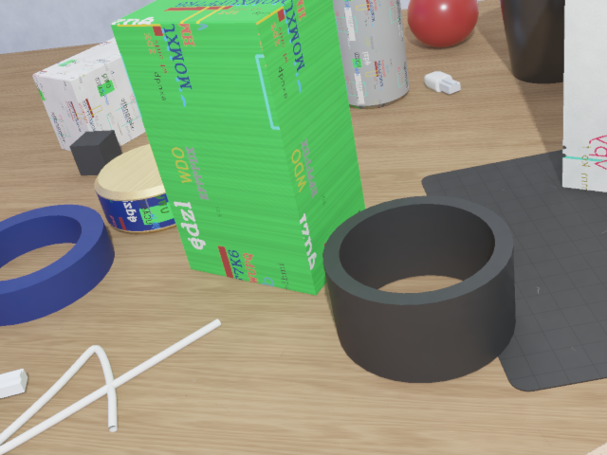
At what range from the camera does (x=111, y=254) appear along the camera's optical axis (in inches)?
18.89

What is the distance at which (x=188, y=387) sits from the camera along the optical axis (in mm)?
364

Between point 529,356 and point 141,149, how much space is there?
334 mm

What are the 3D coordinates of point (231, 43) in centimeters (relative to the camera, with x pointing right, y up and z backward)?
(-3.4, 8.8, -33.8)

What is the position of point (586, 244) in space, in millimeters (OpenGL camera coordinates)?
(161, -9, -402)

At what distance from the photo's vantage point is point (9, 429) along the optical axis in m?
0.36

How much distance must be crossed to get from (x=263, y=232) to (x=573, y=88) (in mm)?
201

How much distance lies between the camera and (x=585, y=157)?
436 mm

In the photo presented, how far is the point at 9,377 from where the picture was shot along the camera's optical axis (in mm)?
379

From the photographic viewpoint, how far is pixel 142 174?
506 mm

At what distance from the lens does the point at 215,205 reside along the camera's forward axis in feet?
1.34

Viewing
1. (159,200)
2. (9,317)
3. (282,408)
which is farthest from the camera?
(159,200)

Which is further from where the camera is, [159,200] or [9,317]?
[159,200]

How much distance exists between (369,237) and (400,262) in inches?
1.14

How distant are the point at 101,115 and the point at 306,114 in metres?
0.31

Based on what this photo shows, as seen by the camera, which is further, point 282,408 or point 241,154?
point 241,154

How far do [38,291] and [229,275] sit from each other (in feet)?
0.38

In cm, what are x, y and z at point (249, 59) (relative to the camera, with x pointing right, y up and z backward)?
(-2.5, 8.0, -33.8)

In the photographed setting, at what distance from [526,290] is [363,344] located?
0.10 metres

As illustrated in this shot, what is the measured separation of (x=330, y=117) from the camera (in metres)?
0.39

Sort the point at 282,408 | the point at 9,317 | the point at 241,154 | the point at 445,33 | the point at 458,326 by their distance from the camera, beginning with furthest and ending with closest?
the point at 445,33 > the point at 9,317 > the point at 241,154 > the point at 282,408 > the point at 458,326

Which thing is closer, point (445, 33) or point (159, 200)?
point (159, 200)

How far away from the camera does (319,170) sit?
391 millimetres
